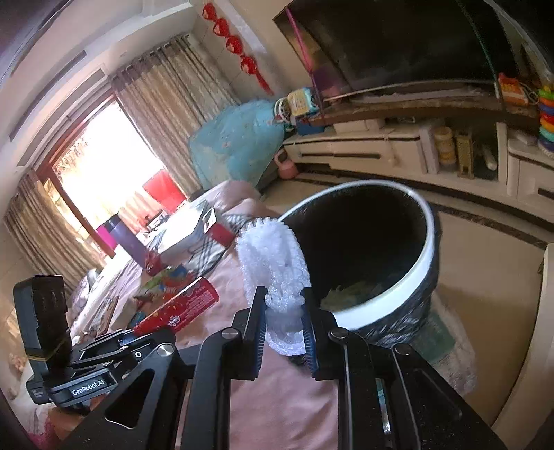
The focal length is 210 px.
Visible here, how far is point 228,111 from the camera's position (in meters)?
1.96

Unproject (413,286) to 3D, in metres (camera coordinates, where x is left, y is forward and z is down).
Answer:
(-0.098, 0.133, 0.036)

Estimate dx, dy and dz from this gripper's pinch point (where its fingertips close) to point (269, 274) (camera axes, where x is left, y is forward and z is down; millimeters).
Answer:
(7, -12, -16)

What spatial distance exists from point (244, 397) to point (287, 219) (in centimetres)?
22.4

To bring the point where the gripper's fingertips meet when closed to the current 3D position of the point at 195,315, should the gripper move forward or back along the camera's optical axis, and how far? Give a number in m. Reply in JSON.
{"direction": "forward", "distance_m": 0.044}

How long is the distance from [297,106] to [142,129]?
5.795 feet

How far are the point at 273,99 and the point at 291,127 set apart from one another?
15.69 inches

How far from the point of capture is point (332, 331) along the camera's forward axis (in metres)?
0.08

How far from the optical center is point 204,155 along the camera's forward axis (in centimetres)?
190.5

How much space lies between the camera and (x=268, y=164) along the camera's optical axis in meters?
1.69

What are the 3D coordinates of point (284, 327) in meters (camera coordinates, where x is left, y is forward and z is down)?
(-0.001, 0.106, 0.047)

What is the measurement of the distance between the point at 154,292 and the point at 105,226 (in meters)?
0.35

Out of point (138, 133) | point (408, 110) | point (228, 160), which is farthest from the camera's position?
point (138, 133)

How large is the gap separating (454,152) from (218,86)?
2.54m

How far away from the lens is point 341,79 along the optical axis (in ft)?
3.20

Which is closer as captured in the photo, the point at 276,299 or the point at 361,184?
the point at 276,299

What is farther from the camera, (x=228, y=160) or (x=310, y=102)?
(x=228, y=160)

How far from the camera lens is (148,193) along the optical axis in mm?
3087

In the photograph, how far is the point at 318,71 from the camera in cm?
102.3

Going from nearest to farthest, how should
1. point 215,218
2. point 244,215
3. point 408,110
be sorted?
point 215,218 → point 244,215 → point 408,110

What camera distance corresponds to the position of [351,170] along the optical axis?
1.21m

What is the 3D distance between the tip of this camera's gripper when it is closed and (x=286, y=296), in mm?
29

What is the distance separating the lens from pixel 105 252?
208.7 cm

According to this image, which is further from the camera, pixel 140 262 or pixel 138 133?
pixel 138 133

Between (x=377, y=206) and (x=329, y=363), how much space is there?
9.37 inches

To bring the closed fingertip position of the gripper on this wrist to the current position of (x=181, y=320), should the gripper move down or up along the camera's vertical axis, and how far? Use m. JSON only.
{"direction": "down", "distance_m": 0.037}

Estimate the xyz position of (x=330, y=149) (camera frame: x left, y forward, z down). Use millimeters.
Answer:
(-306, 1217, -549)
